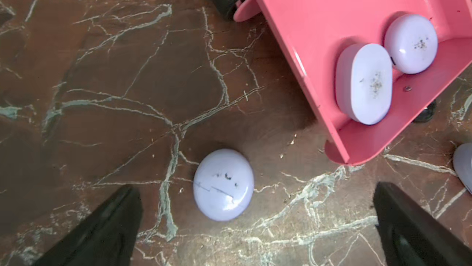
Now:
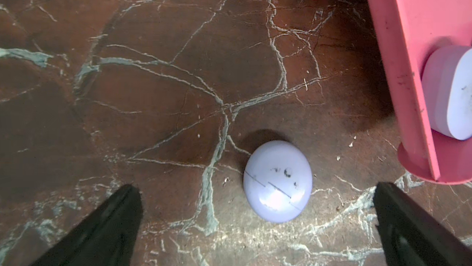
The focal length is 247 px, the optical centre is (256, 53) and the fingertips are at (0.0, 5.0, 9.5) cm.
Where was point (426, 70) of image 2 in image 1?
[337, 68]
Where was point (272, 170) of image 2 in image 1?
[214, 175]
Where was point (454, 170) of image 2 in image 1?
[363, 151]
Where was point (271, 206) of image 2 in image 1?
[216, 207]
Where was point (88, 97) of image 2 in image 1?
[54, 137]
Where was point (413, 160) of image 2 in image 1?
[332, 148]
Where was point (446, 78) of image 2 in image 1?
[347, 74]
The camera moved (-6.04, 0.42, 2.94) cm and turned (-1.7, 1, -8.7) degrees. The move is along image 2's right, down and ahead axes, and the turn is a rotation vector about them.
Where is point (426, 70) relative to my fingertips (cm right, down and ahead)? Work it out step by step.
Same point in image 1: (337, 68)
Lens distortion: small
Corrected for the turn = (337, 68) rotated by (1.7, -1, 8.7) degrees = (329, 72)
Parallax in x = 329 - 426 = -97 px
Pixels from centre = 329 - 256 = 73 px
Depth = (focal length × move right - pixels from centre × move ahead) / parallax = (247 × (-6.04) - 73 × 2.94) / (-97) = (-1491.88 - 214.62) / (-97) = -1706.5 / (-97) = 17.6 cm
Right of the camera = (x - centre x) × depth / focal length = (426 - 256) × 17.6 / 247 = 12.1 cm
Down from the camera = (y - centre y) × depth / focal length = (70 - 53) × 17.6 / 247 = 1.2 cm
From the fingertips = (right, down, depth) - fingertips = (12.1, 1.2, 17.6) - (0.0, 5.0, 9.5) = (12.1, -3.8, 8.1) cm
Would closing now pinch that exact spot? no
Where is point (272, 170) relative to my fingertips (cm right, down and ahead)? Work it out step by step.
Same point in image 1: (214, 175)
Lens distortion: small
Corrected for the turn = (214, 175) rotated by (1.7, -1, 8.7) degrees = (193, 159)
Parallax in x = 193 - 272 = -79 px
Pixels from centre = 193 - 256 = -63 px
Depth = (focal length × move right - pixels from centre × move ahead) / parallax = (247 × (-6.04) - (-63) × 2.94) / (-79) = (-1491.88 - (-185.22)) / (-79) = -1306.66 / (-79) = 16.5 cm
Right of the camera ≈ 1.0 cm
Down from the camera ≈ 7.3 cm
From the fingertips = (right, down, depth) - fingertips = (1.0, 7.3, 16.5) - (0.0, 5.0, 9.5) = (1.0, 2.3, 7.0) cm
Would closing now pinch that exact spot? no
